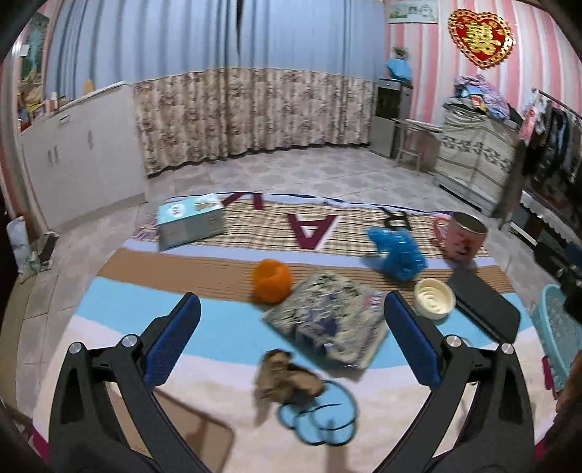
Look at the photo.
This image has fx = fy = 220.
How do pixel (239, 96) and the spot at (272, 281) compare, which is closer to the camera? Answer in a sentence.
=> Comparing pixel (239, 96) and the spot at (272, 281), the smaller distance from the camera belongs to the spot at (272, 281).
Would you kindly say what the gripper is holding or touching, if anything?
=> It doesn't appear to be holding anything.
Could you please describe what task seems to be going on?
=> The gripper seems to be reaching over a table of assorted items, perhaps to pick one up or tidy them.
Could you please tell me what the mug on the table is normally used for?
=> It is normally used for drinking beverages such as coffee or tea.
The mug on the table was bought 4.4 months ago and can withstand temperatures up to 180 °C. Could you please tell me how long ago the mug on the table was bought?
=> 4.4 months ago
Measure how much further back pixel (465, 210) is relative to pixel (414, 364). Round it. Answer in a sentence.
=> The distance from the camera to pixel (465, 210) exceeds that to pixel (414, 364) by 1.5 m.
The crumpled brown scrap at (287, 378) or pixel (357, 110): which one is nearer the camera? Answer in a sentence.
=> Comparing the crumpled brown scrap at (287, 378) with pixel (357, 110), the nearer to the camera is the crumpled brown scrap at (287, 378).
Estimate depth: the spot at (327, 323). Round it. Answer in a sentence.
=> From the lens, the spot at (327, 323) is about 0.2 m away.
